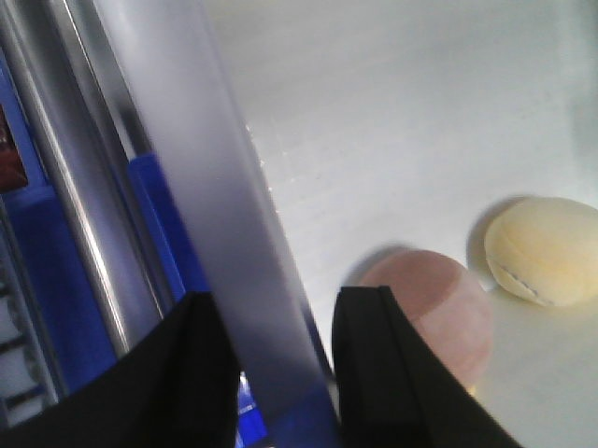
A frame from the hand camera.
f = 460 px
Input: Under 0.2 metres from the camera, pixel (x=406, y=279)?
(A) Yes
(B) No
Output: B
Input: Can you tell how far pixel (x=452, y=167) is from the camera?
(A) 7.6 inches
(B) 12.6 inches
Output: B
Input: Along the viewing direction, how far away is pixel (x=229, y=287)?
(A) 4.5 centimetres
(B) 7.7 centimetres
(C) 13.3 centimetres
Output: B
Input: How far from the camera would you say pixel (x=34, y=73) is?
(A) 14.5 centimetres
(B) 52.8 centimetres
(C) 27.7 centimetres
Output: C
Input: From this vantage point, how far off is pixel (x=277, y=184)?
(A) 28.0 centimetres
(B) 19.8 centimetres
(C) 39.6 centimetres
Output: A
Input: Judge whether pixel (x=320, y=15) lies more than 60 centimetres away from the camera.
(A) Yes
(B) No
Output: B
